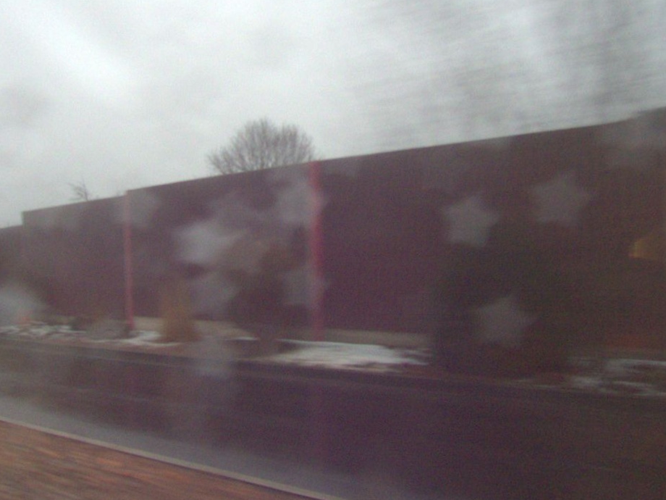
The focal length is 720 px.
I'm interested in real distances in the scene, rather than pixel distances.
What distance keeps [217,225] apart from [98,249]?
4.72 metres

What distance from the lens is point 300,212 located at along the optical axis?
532 inches

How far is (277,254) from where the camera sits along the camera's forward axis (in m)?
12.2

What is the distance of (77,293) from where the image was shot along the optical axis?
739 inches

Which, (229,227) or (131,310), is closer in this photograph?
(229,227)

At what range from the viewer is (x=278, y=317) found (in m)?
12.3

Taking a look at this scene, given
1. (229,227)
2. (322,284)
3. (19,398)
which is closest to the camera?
(322,284)

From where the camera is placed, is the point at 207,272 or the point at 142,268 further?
the point at 142,268

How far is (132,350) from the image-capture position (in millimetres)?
13160

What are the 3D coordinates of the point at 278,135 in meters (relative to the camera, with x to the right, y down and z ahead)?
(-4.62, -9.22, 59.86)

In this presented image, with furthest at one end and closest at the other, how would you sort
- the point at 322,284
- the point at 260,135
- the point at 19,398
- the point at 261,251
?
1. the point at 260,135
2. the point at 19,398
3. the point at 322,284
4. the point at 261,251

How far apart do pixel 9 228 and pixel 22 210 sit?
4.06 ft

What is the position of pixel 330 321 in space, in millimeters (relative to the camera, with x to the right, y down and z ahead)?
(-66, 1260, 13113)

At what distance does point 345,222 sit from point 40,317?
11932 mm

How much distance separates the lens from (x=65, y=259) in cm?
1933

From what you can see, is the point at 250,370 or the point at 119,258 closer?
the point at 250,370

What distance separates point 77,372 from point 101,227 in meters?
3.92

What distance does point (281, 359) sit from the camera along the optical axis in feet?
37.3

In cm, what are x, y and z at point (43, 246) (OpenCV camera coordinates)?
(-833, -11, 2004)

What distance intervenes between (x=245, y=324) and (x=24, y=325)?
10.4 meters

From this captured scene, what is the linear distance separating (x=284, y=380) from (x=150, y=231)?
288 inches

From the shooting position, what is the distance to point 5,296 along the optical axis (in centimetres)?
1886

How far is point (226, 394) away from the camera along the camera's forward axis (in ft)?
48.3
